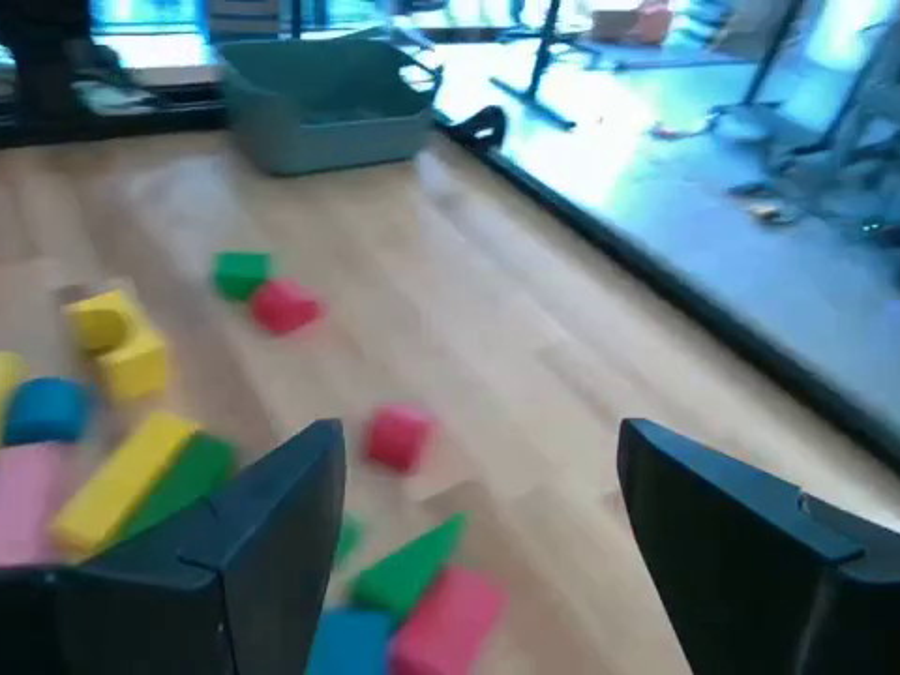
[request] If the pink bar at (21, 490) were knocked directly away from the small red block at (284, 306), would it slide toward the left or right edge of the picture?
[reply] left
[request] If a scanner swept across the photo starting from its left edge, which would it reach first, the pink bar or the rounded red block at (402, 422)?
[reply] the pink bar
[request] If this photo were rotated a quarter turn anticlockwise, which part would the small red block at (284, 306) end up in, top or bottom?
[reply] bottom
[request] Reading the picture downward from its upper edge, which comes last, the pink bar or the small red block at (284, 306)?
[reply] the pink bar
